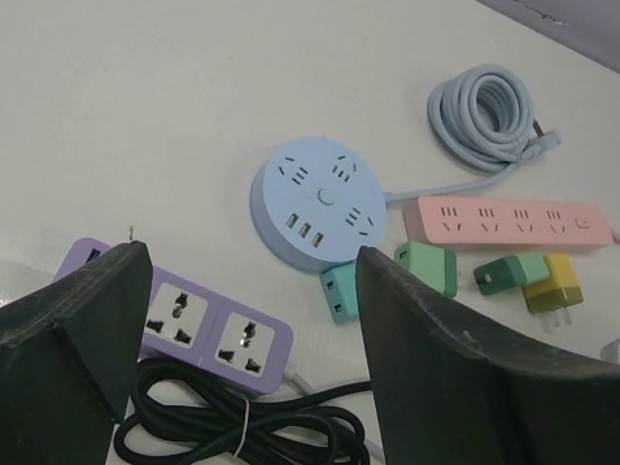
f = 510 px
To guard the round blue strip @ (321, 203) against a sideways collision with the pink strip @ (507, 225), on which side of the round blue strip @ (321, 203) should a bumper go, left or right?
right
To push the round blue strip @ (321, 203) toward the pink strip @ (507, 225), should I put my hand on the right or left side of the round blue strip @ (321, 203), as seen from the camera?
left
